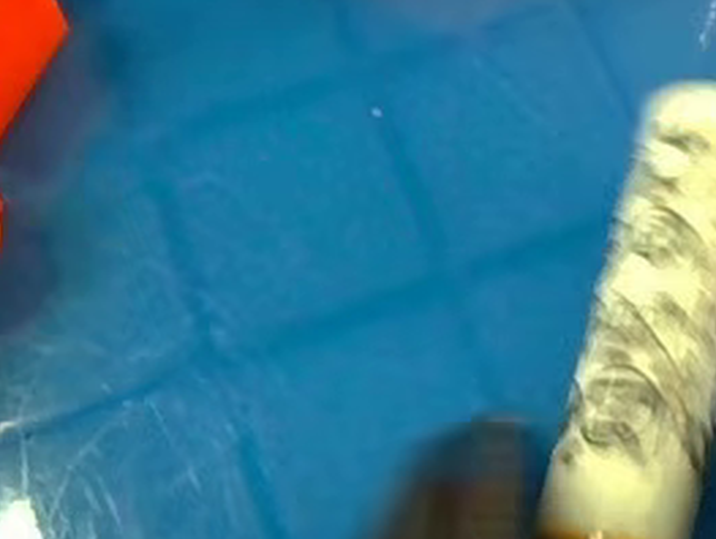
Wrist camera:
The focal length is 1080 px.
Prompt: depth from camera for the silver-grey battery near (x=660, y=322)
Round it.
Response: 0.10 meters

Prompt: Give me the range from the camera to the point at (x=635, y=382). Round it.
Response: 0.10 meters

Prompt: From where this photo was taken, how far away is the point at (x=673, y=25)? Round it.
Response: 0.13 meters

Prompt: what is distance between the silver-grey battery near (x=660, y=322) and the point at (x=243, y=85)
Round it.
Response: 0.06 meters

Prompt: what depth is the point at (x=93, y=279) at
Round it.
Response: 0.12 meters

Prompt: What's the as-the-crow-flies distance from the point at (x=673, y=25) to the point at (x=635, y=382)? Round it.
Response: 0.05 meters

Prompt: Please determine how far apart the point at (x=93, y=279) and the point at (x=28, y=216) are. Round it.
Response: 0.01 meters

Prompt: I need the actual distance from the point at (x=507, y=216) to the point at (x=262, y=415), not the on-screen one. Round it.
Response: 0.03 meters

